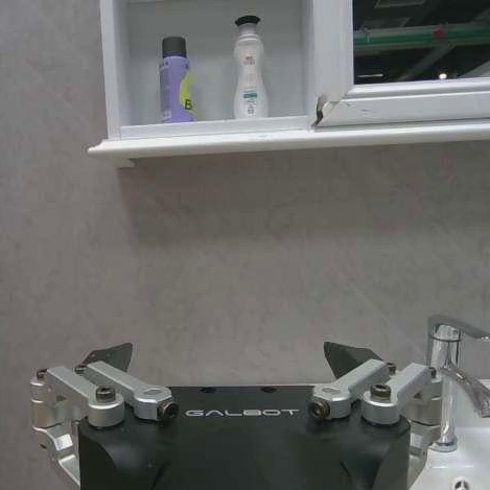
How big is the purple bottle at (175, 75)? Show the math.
True span ≈ 11.7 cm
Endpoints: (173, 36), (178, 122)
Apparent span = √((178 - 173)² + (122 - 36)²) = 86 px
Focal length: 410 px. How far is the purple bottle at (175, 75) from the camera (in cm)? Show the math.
Depth = focal length · true span / apparent span = 410 · 11.7 / 86 = 55.8 cm
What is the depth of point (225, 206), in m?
0.650
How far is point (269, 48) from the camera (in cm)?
62.7
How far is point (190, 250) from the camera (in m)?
0.664
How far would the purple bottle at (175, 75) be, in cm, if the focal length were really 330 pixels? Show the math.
Depth = focal length · true span / apparent span = 330 · 11.7 / 86 = 44.9 cm
